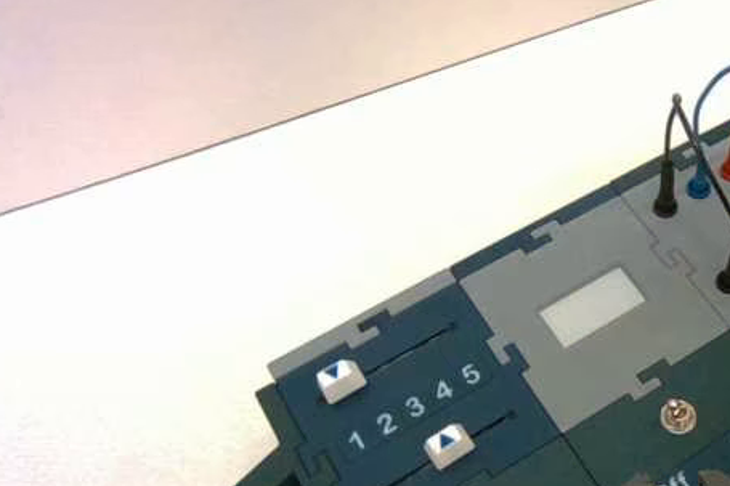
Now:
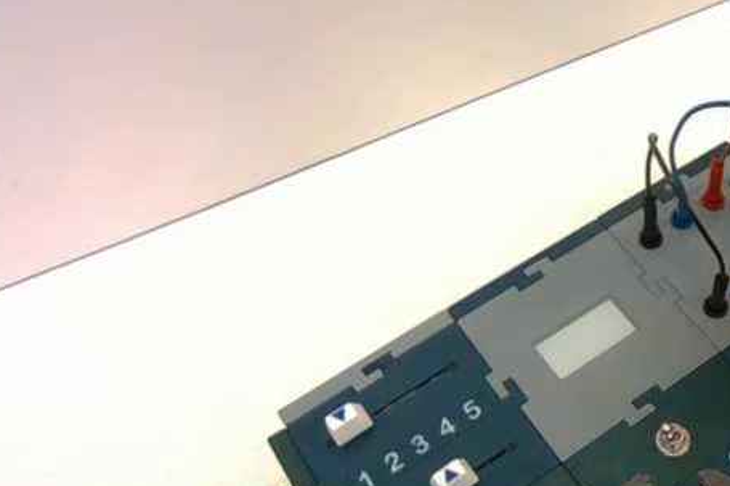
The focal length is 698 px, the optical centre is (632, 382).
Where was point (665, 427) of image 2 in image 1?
[671, 403]
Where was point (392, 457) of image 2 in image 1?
[385, 419]
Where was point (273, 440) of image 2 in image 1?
[261, 394]
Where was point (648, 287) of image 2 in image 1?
[661, 257]
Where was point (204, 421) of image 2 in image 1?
[190, 370]
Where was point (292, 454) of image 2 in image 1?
[281, 410]
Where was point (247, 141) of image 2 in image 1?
[247, 81]
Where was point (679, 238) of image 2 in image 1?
[695, 207]
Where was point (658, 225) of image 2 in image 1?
[674, 193]
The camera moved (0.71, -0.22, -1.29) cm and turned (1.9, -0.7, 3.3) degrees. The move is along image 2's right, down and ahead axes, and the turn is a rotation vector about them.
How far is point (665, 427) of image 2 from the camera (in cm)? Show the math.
Same point in image 1: (671, 403)
Lens distortion: small
Without the rotation = (671, 403) rotated by (-1.9, 0.7, -3.3) degrees = (681, 424)
Disparity in x = 681 - 665 = 16 px
Pixels from centre = 681 - 632 = 49 px
Depth = (focal length · move right - pixels from centre · move ahead) / disparity = (698 · 0.71 - 49 · (-1.29)) / 16 = (495.58 - (-63.21)) / 16 = 558.79 / 16 = 34.9 cm
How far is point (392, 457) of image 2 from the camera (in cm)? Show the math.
Same point in image 1: (385, 419)
Lens distortion: small
Without the rotation = (385, 419) rotated by (-1.9, 0.7, -3.3) degrees = (397, 456)
Disparity in x = 397 - 392 = 5 px, too small to triangulate
Estimated depth ≈ 33.5 cm
